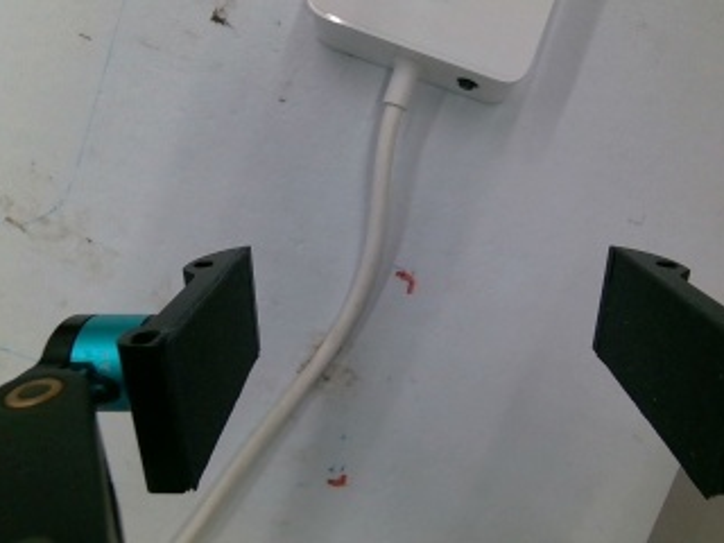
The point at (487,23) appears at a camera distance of 17.5 cm.
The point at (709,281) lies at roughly 20.6 cm from the camera.
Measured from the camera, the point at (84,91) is 21.5 cm away.
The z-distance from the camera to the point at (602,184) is 20.5 cm.
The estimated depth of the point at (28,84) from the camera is 21.7 cm.
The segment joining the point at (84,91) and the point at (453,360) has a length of 19.8 cm.
